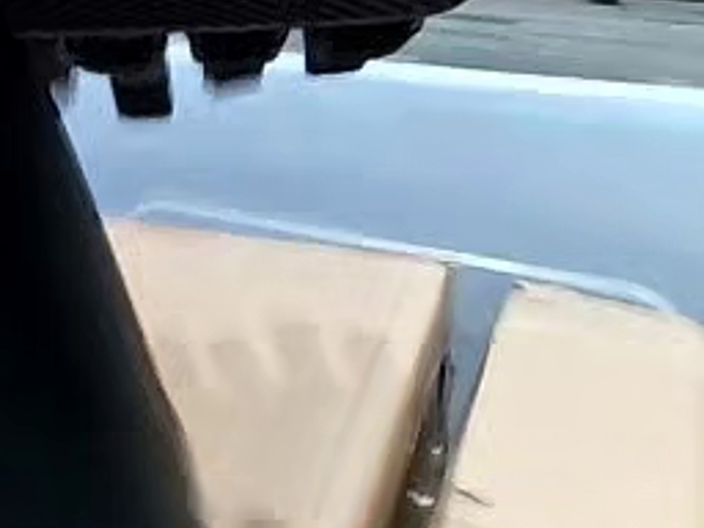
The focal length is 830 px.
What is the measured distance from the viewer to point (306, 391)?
281mm

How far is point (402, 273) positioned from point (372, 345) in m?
0.035

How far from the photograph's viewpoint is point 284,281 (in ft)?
1.035

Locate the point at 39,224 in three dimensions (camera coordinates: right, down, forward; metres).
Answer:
(-0.025, -0.003, 0.063)

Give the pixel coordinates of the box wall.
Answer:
(691, 171)

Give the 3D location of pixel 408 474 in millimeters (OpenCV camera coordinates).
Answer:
(16, 66, 279)

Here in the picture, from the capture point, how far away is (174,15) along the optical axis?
66 mm

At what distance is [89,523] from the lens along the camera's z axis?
0.237ft

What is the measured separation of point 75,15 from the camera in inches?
2.45

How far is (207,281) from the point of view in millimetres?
314

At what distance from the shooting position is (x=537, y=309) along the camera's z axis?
320 millimetres

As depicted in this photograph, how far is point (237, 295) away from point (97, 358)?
0.790 feet

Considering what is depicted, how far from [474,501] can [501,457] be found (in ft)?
0.063

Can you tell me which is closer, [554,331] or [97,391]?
[97,391]

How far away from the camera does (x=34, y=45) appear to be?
0.062 m

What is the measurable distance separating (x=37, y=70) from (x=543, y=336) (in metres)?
0.267
